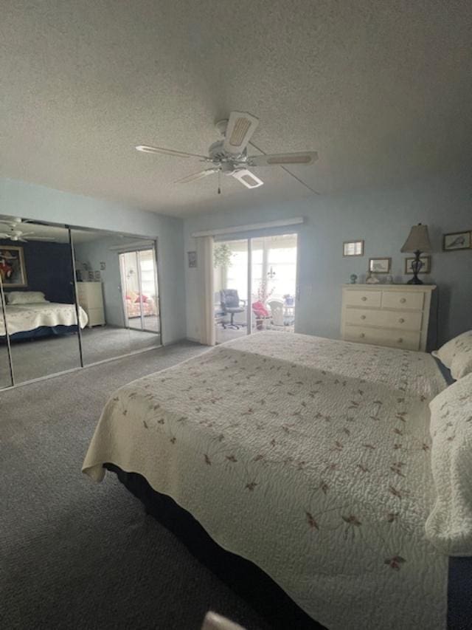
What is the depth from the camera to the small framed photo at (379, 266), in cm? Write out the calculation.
Opposite edges: (368, 265), (391, 265)
True size across the line of sight ~ 28.4 cm
Size in pixels = 391 - 368 = 23 px
Focal length ~ 260 px
Distance = focal length * true size / size in pixels = 260 * 28.4 / 23 = 321.0 cm
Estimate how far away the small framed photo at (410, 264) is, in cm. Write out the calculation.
Opposite edges: (404, 264), (430, 264)
True size across the line of sight ~ 30.5 cm
Size in pixels = 430 - 404 = 26 px
Distance = focal length * true size / size in pixels = 260 * 30.5 / 26 = 305.0 cm
